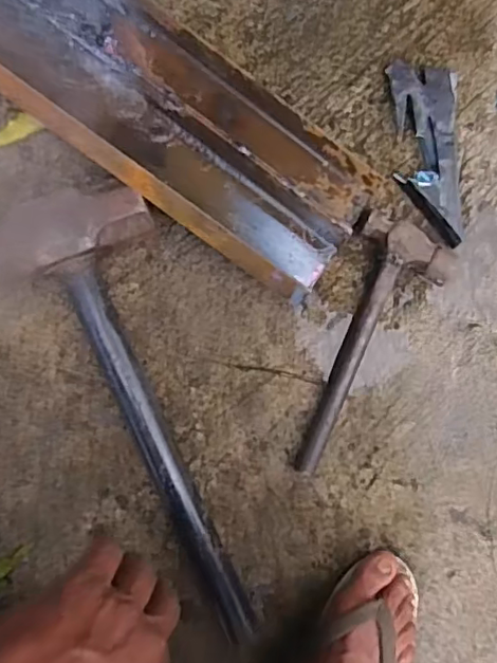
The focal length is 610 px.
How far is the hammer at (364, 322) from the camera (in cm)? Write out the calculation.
Edges: (449, 248), (294, 468)
True size across the view ≈ 27.1 cm
Size in pixels = √((449 − 294)² + (468 − 248)²) = 269 px
Depth = focal length × true size ÷ size in pixels = 610 × 27.1 ÷ 269 = 61.5 cm
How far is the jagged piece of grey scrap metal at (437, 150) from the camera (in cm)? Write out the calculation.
Edges: (433, 66), (446, 244)
True size across the view ≈ 18.6 cm
Size in pixels = √((446 − 433)² + (244 − 66)²) = 178 px
Depth = focal length × true size ÷ size in pixels = 610 × 18.6 ÷ 178 = 63.7 cm
